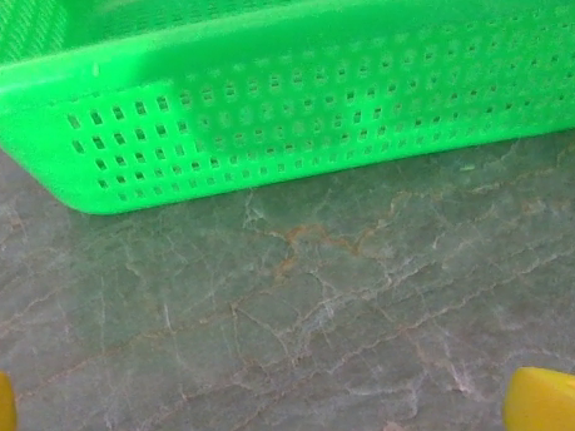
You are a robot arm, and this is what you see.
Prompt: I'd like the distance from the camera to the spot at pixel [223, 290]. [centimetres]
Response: Roughly 19.0 cm from the viewpoint.

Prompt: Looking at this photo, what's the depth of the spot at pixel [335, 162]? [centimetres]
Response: That's 20.5 cm.

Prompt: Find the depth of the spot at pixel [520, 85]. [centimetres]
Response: It's 18.2 cm away.

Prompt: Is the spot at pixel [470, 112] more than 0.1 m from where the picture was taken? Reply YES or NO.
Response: YES

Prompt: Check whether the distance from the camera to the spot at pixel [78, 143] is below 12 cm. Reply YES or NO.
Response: NO

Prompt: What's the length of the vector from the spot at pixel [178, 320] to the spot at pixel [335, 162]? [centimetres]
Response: Approximately 8.9 cm.

